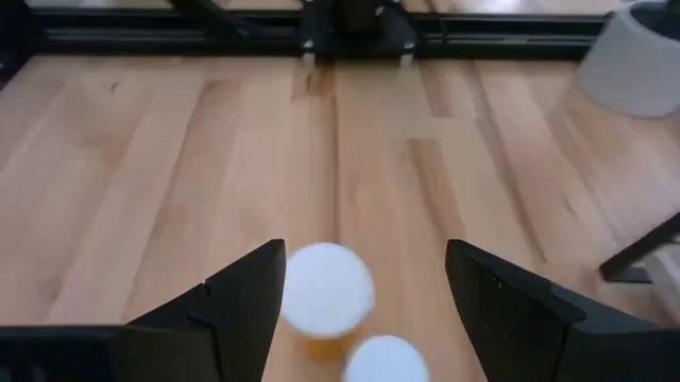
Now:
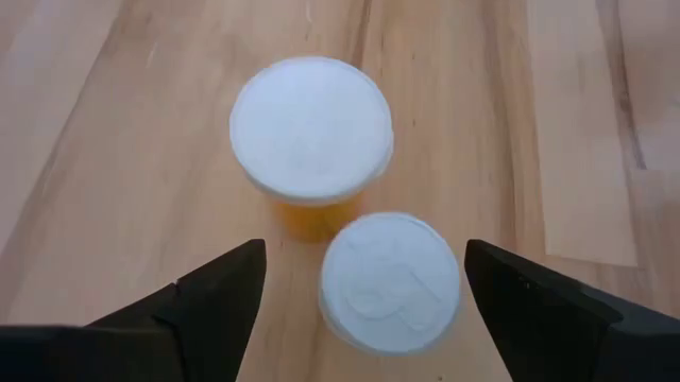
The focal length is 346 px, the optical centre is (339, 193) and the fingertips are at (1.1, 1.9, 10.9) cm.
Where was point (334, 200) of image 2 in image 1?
[343, 334]
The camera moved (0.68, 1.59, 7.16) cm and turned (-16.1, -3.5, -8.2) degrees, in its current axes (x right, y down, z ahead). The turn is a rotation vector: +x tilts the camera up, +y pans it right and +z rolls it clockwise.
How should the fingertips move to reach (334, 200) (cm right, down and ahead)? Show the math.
Match in image 1: (343, 334)
Lens distortion: small
With the camera's turn undone = (343, 334) rotated by (16.1, 3.5, 8.2) degrees = (351, 231)
Shift in y = 231 − 200 = 31 px
Pixels from centre = 231 − 193 = 38 px
Depth = (focal length × move down − pixels from centre × move ahead) ÷ shift = (346 × 1.59 − 38 × 7.16) ÷ 31 = (550.14 − 272.08) ÷ 31 = 278.06 ÷ 31 = 9.0 cm
Right of the camera = (x − centre x) × depth ÷ focal length = (334 − 339) × 9.0 ÷ 346 = -0.1 cm
Down from the camera = (y − centre y) × depth ÷ focal length = (200 − 193) × 9.0 ÷ 346 = 0.2 cm
From the fingertips = (right, down, depth) − fingertips = (-0.1, 0.2, 9.0) − (1.1, 1.9, 10.9) = (-1.2, -1.7, -1.9) cm
Between the fingers? no
